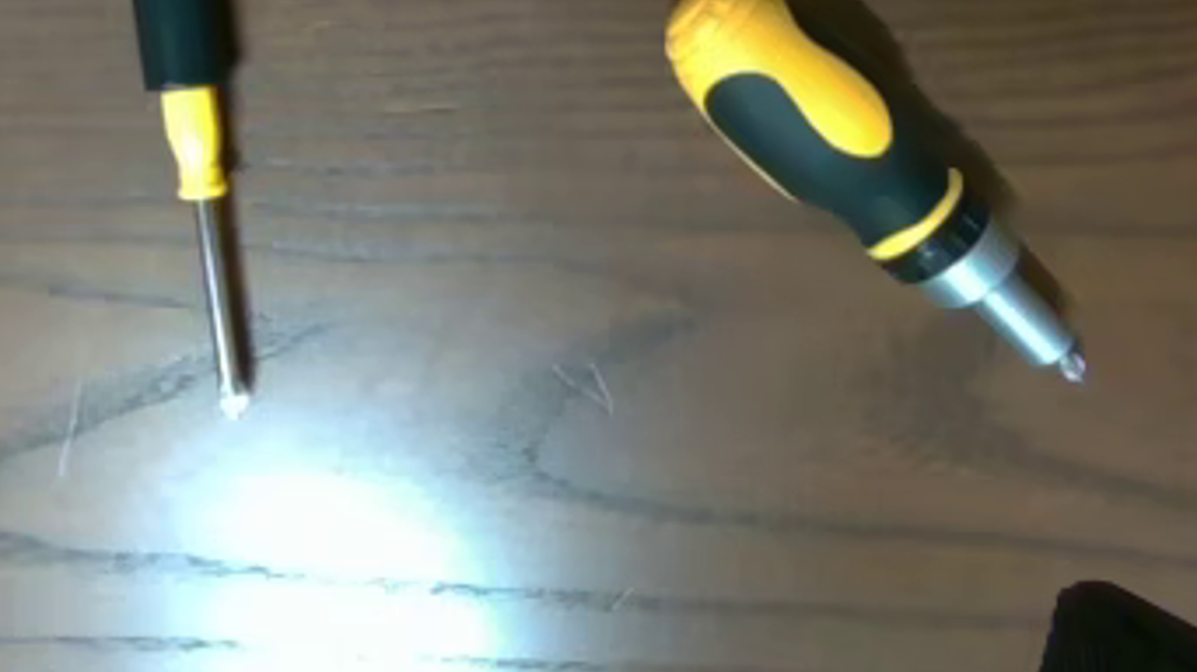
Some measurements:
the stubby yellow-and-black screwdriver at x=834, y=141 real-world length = 5 in
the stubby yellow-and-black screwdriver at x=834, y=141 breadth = 1 in
